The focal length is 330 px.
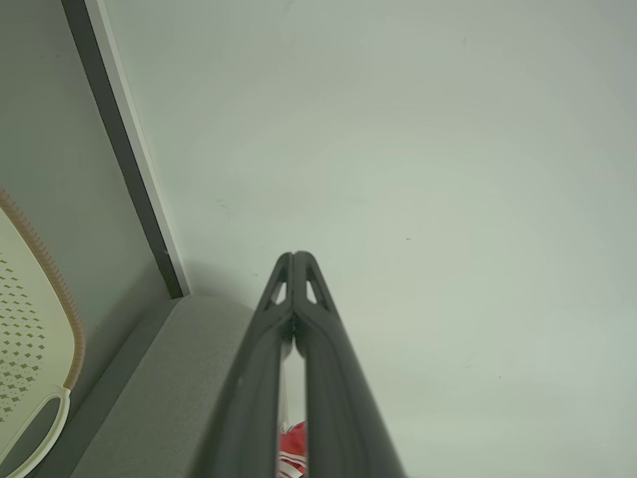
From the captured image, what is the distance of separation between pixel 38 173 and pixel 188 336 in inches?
14.64

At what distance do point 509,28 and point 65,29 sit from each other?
2.145 ft

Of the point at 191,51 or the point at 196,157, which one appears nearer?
the point at 191,51

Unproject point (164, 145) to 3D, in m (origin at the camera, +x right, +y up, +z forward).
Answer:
(-0.301, 0.185, 0.610)

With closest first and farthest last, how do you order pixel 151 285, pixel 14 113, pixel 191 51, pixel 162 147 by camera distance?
pixel 14 113, pixel 191 51, pixel 162 147, pixel 151 285

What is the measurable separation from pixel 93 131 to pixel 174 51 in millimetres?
220

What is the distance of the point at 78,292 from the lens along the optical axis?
551mm

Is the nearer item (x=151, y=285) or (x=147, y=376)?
(x=147, y=376)

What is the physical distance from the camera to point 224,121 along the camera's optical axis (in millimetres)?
576

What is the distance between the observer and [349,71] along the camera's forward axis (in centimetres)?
50.9

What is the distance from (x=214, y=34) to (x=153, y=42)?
10.3 cm

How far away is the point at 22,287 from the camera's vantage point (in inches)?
13.80

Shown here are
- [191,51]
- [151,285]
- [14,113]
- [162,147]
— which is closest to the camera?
[14,113]

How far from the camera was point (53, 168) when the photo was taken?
48.2 cm

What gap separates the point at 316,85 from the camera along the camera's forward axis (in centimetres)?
52.5

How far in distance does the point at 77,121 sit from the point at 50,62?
3.85 inches

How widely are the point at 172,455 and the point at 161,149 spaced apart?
1.779ft

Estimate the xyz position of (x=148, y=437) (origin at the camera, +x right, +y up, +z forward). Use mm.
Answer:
(-263, -311, 459)

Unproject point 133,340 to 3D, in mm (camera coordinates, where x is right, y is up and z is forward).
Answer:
(-354, -195, 576)

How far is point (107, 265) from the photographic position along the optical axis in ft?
2.072

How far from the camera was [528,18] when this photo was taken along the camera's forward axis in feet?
1.426

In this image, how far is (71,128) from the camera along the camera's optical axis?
0.511m

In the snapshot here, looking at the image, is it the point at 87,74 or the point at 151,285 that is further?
the point at 151,285
